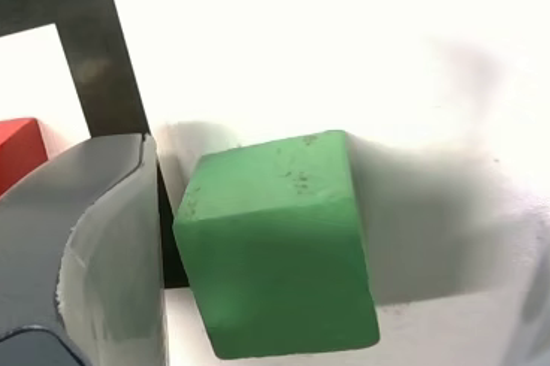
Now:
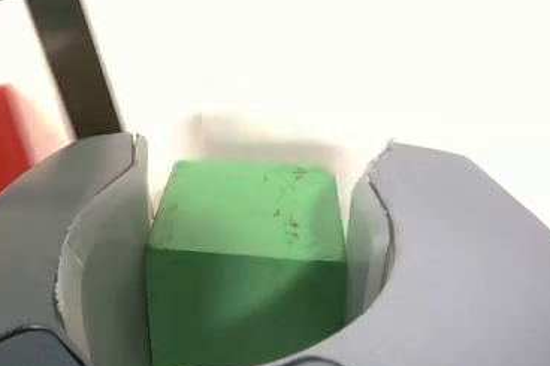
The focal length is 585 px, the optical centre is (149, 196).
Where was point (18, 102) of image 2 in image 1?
[45, 136]
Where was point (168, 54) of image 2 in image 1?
[211, 93]
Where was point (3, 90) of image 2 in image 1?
[29, 125]
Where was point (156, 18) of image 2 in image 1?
[199, 54]
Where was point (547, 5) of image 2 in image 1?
out of view
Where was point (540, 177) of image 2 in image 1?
out of view
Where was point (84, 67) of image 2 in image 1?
[119, 103]
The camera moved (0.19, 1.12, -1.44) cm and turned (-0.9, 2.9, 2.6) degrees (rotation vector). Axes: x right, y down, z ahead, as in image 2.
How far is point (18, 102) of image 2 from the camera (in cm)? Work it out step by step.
In image 1: (45, 136)
Lens distortion: small
Corrected for the turn = (45, 136) rotated by (0.9, -2.9, -2.6) degrees = (11, 132)
Shift in y = 132 - 102 = 30 px
Pixels from centre = 132 - 196 = -64 px
Depth = (focal length * move down - pixels from centre * move ahead) / shift = (585 * 1.12 - (-64) * (-1.44)) / 30 = (655.2 - 92.16) / 30 = 563.04 / 30 = 18.8 cm
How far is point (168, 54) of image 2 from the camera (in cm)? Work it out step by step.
In image 1: (211, 93)
Lens distortion: small
Corrected for the turn = (211, 93) rotated by (0.9, -2.9, -2.6) degrees = (176, 82)
Shift in y = 82 - 54 = 28 px
Pixels from centre = 82 - 196 = -114 px
Depth = (focal length * move down - pixels from centre * move ahead) / shift = (585 * 1.12 - (-114) * (-1.44)) / 28 = (655.2 - 164.16) / 28 = 491.04 / 28 = 17.5 cm
